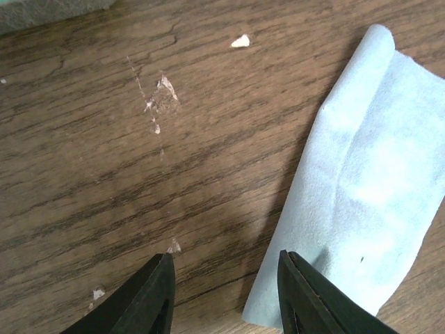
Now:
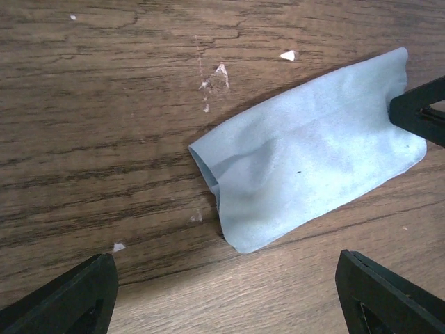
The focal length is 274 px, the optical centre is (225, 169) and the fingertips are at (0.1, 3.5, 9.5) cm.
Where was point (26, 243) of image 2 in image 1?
[10, 306]
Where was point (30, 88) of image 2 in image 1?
out of view
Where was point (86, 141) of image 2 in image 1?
[42, 196]
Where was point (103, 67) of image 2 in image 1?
[41, 119]
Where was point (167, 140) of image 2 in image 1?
[122, 174]
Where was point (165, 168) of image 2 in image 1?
[128, 204]
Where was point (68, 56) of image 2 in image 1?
[7, 119]
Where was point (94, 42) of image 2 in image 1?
[27, 98]
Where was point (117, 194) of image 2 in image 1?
[85, 241]
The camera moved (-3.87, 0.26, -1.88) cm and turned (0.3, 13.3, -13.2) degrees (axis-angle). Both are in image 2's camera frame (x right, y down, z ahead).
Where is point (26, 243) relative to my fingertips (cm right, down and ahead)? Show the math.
In image 1: (10, 306)
Lens distortion: small
Without the rotation = (10, 306) rotated by (-0.3, -13.3, 13.2) degrees = (-156, 270)
Parallax in x = -156 − 26 = -182 px
Pixels from centre = -156 − 225 = -381 px
Depth = (focal length × move right − pixels from centre × move ahead) / parallax = (274 × (-3.87) − (-381) × (-1.88)) / (-182) = (-1060.38 − 716.28) / (-182) = -1776.66 / (-182) = 9.8 cm
Right of the camera = (x − centre x) × depth / focal length = (26 − 225) × 9.8 / 274 = -7.1 cm
Down from the camera = (y − centre y) × depth / focal length = (243 − 169) × 9.8 / 274 = 2.6 cm
Offset = (right, down, depth) − fingertips = (-7.1, 2.6, 9.8) − (0.1, 3.5, 9.5) = (-7.2, -0.9, 0.3) cm
Between the fingers? no
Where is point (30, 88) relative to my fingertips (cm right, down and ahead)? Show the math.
In image 1: out of view, so can't triangulate
Depth ≈ 9.6 cm
Right of the camera = (x − centre x) × depth / focal length = (30 − 225) × 9.6 / 274 = -6.8 cm
Down from the camera = (y − centre y) × depth / focal length = (88 − 169) × 9.6 / 274 = -2.8 cm
Offset = (right, down, depth) − fingertips = (-6.8, -2.8, 9.6) − (0.1, 3.5, 9.5) = (-6.9, -6.3, 0.1) cm
Between the fingers? no
